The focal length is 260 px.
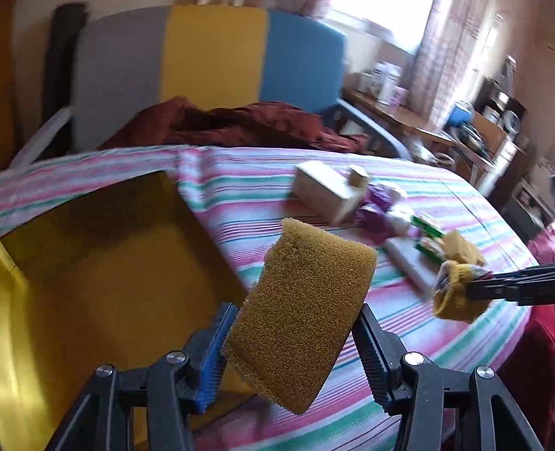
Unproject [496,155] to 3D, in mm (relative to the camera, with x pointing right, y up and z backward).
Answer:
(1817, 633, -1495)

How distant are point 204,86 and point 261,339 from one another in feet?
3.147

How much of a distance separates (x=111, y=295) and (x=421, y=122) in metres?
1.497

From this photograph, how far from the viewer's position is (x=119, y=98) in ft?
2.382

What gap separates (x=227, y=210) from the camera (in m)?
0.346

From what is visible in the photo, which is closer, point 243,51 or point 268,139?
point 268,139

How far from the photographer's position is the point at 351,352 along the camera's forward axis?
223 mm

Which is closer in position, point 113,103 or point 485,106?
point 113,103

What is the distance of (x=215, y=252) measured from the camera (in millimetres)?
236

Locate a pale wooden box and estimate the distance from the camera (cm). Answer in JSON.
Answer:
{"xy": [324, 195], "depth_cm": 36.1}

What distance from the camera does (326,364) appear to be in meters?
0.087

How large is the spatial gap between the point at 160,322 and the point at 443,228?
1.709ft

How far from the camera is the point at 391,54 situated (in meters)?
1.214

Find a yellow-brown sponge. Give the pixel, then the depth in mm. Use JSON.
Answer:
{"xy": [303, 307], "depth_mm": 98}

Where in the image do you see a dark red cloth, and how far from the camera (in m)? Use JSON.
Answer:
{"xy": [233, 120], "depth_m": 0.578}

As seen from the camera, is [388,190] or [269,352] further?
[388,190]

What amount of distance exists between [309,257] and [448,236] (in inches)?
13.15

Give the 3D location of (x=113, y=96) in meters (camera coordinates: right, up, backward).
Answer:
(-0.613, 0.486, -0.710)

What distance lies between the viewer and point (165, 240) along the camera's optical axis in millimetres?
287

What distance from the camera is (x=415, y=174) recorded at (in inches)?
23.95

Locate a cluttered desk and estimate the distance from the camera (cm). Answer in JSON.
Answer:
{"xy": [461, 125], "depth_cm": 153.0}
